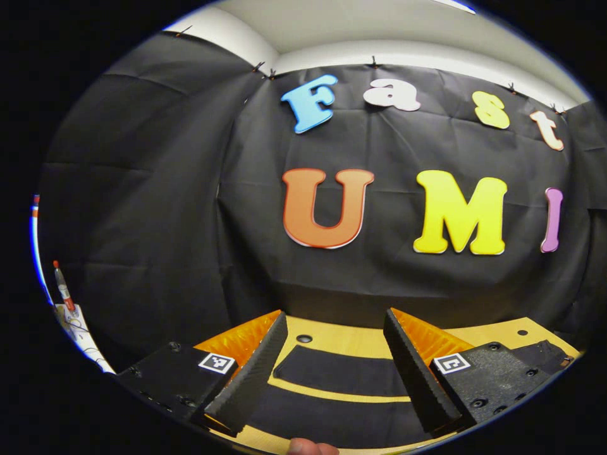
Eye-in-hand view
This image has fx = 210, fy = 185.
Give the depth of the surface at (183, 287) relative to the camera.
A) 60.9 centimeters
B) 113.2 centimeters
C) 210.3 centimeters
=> A)
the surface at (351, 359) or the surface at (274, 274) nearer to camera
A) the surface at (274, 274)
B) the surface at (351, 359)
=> B)
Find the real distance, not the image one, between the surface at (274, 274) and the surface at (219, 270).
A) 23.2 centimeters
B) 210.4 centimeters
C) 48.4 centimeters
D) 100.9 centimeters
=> A)
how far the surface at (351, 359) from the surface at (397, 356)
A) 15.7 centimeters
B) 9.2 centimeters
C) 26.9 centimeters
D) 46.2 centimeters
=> D)
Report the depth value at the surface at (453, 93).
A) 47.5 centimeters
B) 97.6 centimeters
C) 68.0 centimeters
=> A)
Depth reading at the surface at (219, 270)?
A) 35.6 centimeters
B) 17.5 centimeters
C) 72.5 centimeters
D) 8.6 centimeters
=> C)
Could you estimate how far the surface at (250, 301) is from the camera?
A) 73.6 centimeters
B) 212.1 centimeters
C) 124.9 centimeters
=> A)
